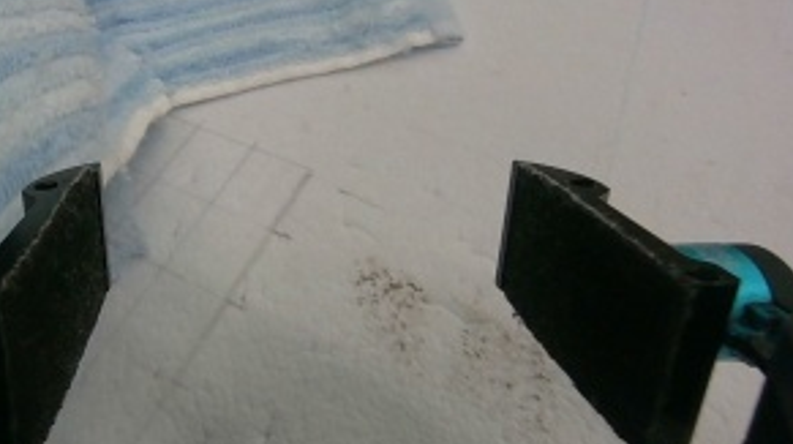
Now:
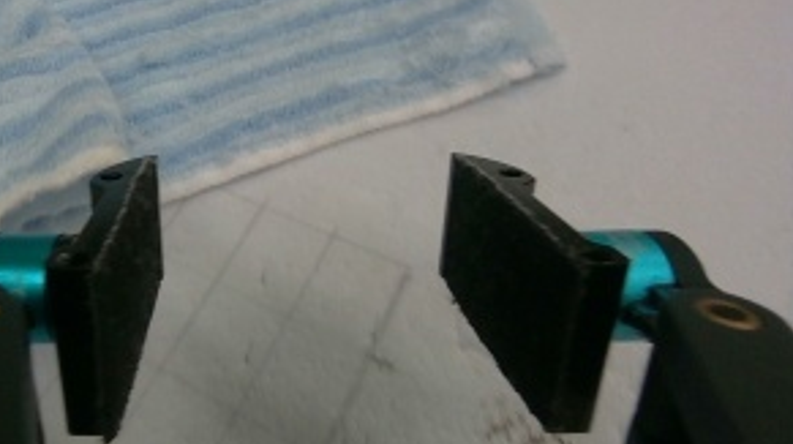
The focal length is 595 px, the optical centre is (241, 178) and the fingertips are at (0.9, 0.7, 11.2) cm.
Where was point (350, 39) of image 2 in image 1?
[287, 8]
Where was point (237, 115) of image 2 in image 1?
[184, 59]
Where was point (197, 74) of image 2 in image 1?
[158, 29]
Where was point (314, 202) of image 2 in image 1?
[240, 124]
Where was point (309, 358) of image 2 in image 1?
[224, 231]
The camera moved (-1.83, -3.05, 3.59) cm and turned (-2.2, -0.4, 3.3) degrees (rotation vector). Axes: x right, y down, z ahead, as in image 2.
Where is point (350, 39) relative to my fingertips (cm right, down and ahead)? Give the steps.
Same point in image 1: (287, 8)
Lens distortion: small
Without the rotation = (287, 8) rotated by (2.2, 0.4, -3.3) degrees = (281, -20)
Parallax in x = 281 − 350 = -69 px
Pixels from centre = 281 − 241 = 40 px
Depth = (focal length × move right − pixels from centre × move ahead) / parallax = (595 × (-1.83) − 40 × 3.59) / (-69) = (-1088.85 − 143.6) / (-69) = -1232.45 / (-69) = 17.9 cm
Right of the camera = (x − centre x) × depth / focal length = (350 − 241) × 17.9 / 595 = 3.3 cm
Down from the camera = (y − centre y) × depth / focal length = (39 − 178) × 17.9 / 595 = -4.2 cm
Offset = (right, down, depth) − fingertips = (3.3, -4.2, 17.9) − (0.9, 0.7, 11.2) = (2.4, -4.9, 6.7) cm
Between the fingers? no
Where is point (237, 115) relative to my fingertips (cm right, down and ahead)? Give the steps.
Same point in image 1: (184, 59)
Lens distortion: small
Without the rotation = (184, 59) rotated by (2.2, 0.4, -3.3) degrees = (180, 39)
Parallax in y = 39 − 115 = -76 px
Pixels from centre = 39 − 178 = -139 px
Depth = (focal length × move down − pixels from centre × move ahead) / parallax = (595 × (-3.05) − (-139) × 3.59) / (-76) = (-1814.75 − (-499.01)) / (-76) = -1315.74 / (-76) = 17.3 cm
Right of the camera = (x − centre x) × depth / focal length = (237 − 241) × 17.3 / 595 = -0.1 cm
Down from the camera = (y − centre y) × depth / focal length = (115 − 178) × 17.3 / 595 = -1.8 cm
Offset = (right, down, depth) − fingertips = (-0.1, -1.8, 17.3) − (0.9, 0.7, 11.2) = (-1.0, -2.5, 6.1) cm
Between the fingers? no
